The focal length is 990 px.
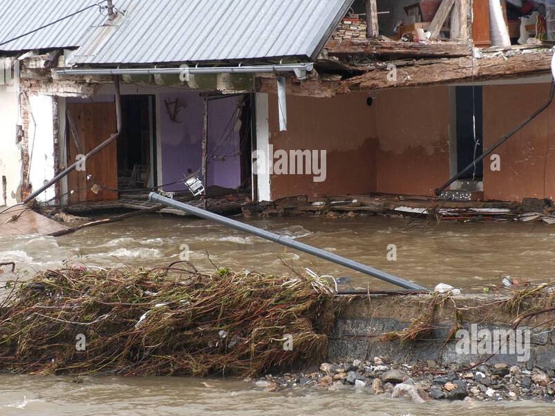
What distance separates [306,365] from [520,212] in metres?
7.46

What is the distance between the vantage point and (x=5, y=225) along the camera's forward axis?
15.9 meters

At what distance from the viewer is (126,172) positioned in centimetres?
1989

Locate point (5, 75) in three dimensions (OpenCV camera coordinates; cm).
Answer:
(-473, -230, 1729)

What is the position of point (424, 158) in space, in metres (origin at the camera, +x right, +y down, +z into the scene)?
(2.57, -0.86, 17.31)

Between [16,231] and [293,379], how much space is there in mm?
8307

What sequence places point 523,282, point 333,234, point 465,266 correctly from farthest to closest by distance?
point 333,234 → point 465,266 → point 523,282

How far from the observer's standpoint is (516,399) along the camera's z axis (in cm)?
795

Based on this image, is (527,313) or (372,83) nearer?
(527,313)

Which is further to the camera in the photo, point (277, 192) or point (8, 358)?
point (277, 192)

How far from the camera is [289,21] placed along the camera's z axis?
13570mm

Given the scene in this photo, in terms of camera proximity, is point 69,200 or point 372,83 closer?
point 372,83

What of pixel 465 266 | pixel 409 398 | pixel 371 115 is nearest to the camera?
pixel 409 398

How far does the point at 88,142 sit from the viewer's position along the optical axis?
18121 mm

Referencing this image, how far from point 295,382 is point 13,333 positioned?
2632mm

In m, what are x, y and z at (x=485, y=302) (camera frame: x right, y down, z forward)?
(1.78, 0.81, 8.51)

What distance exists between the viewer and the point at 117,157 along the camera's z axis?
19.3m

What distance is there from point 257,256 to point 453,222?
3.84 metres

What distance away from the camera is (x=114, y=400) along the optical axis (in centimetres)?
820

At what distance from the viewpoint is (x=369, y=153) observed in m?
18.1

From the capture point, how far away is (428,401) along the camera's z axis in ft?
26.0

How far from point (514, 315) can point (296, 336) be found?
188 cm

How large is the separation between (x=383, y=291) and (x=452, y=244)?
4953mm
